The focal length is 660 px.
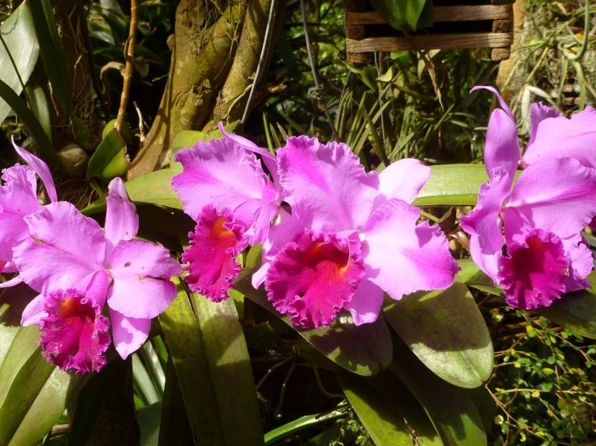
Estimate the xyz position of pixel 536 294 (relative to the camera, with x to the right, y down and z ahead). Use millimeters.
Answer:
(191, 58, 525)

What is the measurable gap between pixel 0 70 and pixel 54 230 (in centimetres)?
39

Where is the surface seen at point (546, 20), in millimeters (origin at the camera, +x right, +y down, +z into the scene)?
(847, -692, 2266)

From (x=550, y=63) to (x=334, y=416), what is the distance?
166cm

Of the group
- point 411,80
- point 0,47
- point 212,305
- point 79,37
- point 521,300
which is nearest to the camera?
point 521,300

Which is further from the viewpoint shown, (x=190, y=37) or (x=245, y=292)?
(x=190, y=37)

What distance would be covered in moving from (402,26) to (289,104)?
1.30m

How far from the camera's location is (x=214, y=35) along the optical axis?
3.45ft

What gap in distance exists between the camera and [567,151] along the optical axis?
57cm

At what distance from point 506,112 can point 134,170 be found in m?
0.65

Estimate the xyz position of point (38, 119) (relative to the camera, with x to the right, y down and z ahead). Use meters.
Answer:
(-0.35, -0.14, 0.92)

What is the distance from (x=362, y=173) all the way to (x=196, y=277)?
0.53ft

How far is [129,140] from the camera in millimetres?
1063

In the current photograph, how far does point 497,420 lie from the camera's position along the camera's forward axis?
3.91ft

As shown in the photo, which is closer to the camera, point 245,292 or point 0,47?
point 245,292

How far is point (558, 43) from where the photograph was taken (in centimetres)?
205

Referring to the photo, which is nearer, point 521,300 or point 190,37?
point 521,300

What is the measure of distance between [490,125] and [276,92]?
0.86 m

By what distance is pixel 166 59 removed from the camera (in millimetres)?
1754

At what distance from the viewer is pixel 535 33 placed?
226 cm

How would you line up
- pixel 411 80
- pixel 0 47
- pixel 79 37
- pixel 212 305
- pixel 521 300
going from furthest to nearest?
pixel 411 80 → pixel 79 37 → pixel 0 47 → pixel 212 305 → pixel 521 300

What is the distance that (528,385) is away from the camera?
123cm

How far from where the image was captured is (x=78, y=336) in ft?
1.83
